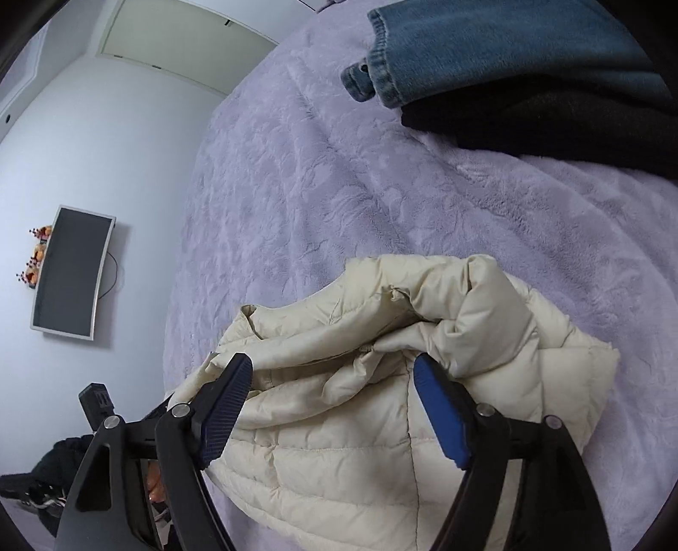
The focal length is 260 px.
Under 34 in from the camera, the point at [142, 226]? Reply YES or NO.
NO.
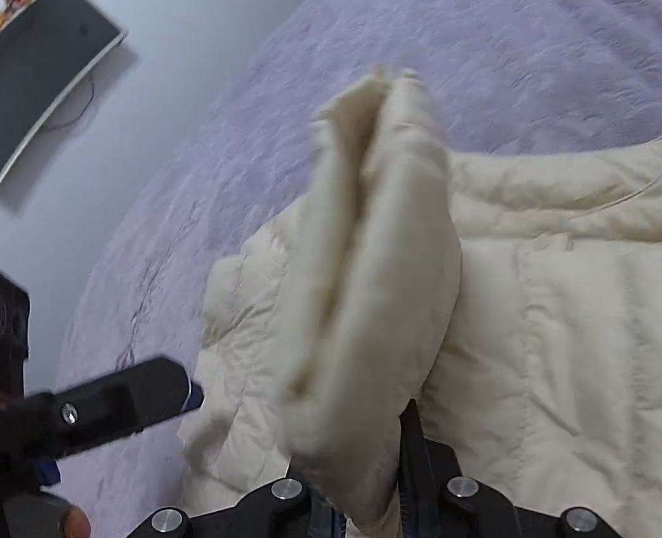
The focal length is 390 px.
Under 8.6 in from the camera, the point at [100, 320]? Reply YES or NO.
NO.
